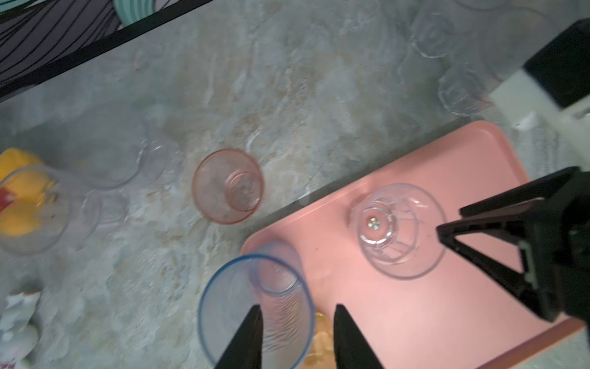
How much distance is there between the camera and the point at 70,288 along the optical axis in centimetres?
31.0

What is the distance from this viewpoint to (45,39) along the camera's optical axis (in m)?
0.33

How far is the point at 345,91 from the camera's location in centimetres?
32.3

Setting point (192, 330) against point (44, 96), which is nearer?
point (192, 330)

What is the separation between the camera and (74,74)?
33.8 cm

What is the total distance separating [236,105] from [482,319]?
41.7 cm

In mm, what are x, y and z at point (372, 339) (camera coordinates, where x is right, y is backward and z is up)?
(98, -287, -182)

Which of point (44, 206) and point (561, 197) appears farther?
point (44, 206)

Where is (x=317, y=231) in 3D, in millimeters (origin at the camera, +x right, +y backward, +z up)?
(30, -302, -58)

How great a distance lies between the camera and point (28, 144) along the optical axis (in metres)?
0.33

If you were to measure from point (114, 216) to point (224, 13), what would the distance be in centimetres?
31.4

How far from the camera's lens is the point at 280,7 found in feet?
1.11

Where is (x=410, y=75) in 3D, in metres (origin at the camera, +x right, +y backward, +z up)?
(0.164, -0.322, 0.145)

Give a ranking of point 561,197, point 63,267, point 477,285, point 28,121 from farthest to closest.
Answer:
point 28,121 → point 63,267 → point 477,285 → point 561,197

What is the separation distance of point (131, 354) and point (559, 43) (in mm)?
484

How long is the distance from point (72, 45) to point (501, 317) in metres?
0.70

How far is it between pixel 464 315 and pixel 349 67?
34.2 cm

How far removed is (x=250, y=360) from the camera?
0.227ft

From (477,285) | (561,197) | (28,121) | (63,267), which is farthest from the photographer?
(28,121)

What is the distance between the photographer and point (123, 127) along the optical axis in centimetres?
32.9

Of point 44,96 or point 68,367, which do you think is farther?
point 44,96

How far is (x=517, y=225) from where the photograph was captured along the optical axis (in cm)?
13.3

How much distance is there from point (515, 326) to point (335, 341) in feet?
1.12
